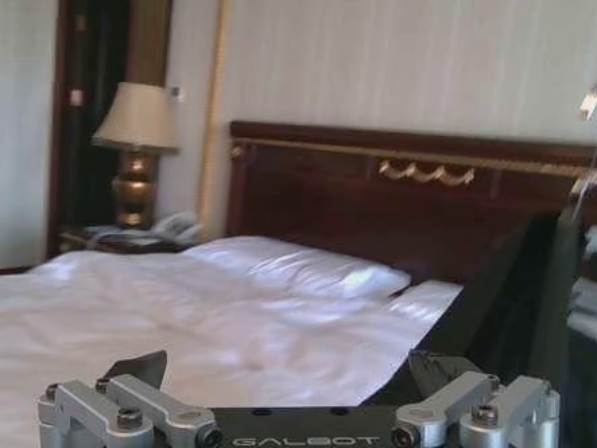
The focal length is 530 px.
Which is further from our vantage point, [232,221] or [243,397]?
[232,221]

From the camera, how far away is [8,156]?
3.421 meters

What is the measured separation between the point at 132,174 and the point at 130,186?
0.069m

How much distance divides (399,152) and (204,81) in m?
1.189

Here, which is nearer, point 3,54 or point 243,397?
point 243,397

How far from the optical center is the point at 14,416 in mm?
782

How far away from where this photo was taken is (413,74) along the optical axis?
208.4cm

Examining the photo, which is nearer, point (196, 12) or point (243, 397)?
point (243, 397)

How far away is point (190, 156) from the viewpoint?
2804 mm

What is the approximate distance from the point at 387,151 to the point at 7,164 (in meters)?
2.657

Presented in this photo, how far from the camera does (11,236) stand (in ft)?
11.533

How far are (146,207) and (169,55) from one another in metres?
0.848

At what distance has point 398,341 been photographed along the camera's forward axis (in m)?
1.195

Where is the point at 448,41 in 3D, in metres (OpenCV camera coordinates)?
(0.546, -0.672, 2.004)

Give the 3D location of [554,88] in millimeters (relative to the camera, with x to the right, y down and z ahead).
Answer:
(837, -446, 1807)

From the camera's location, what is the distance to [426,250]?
202.6cm

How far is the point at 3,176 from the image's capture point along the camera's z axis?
3.416 meters
